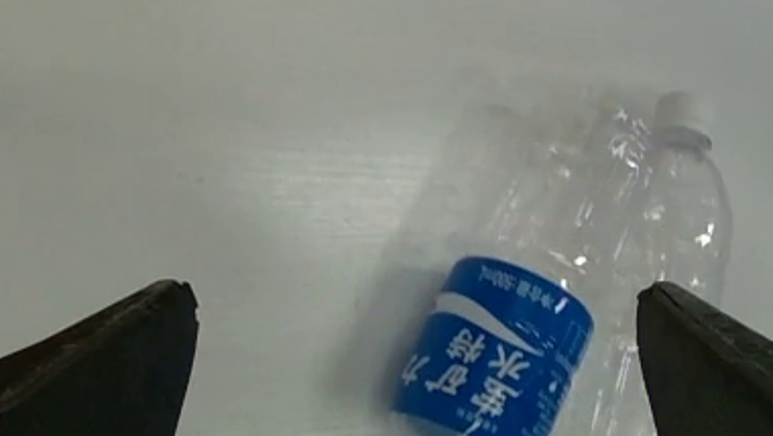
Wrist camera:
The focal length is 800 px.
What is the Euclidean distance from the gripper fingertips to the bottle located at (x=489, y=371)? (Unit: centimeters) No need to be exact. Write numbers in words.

Sixteen centimetres.

